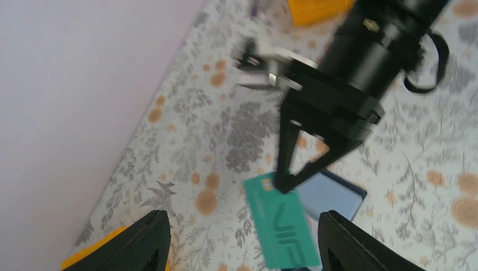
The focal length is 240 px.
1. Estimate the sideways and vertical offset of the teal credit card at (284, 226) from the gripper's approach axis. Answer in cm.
3.7 centimeters to the right; 9.3 centimeters down
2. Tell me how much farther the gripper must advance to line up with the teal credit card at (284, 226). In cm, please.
approximately 9.0 centimeters
